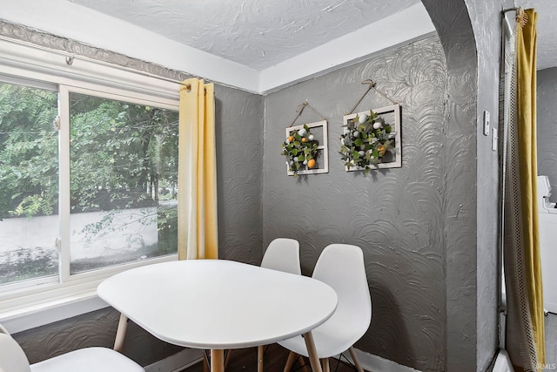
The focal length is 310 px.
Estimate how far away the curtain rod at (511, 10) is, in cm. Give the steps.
Edges: (502, 10), (521, 9)
Actual size ~ 10.0 cm
Size in pixels = sqrt((521 - 502)**2 + (10 - 9)**2) = 19 px
Depth = focal length * actual size / size in pixels = 310 * 10.0 / 19 = 163.2 cm
